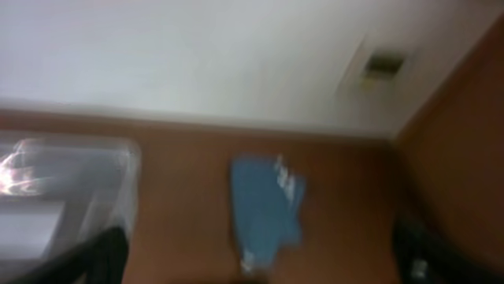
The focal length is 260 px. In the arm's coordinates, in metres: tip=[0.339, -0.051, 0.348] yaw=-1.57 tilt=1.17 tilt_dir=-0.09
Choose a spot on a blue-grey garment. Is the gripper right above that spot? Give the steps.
Blue-grey garment: pixel (266, 224)
Where the gripper would land: below the image
Gap right in the image: about 0.092 m
Gap up in the image: about 0.152 m
Image right, in the arm's axes = (cos(yaw), sin(yaw)) = (cos(-1.57), sin(-1.57)) = (0.001, -1.000)
Image up, in the arm's axes = (-sin(yaw), cos(yaw)) = (1.000, 0.001)
Move = gap right * image right + gap up * image up = 0.092 * (0.001, -1.000) + 0.152 * (1.000, 0.001) = (0.152, -0.092) m
Target = tip + move = (0.339, -0.051) + (0.152, -0.092) = (0.491, -0.143) m
Length of the move = sqrt(0.152^2 + (-0.092)^2) = 0.178 m
Lined up (within 0.02 m)? 0.178 >= 0.02, so no
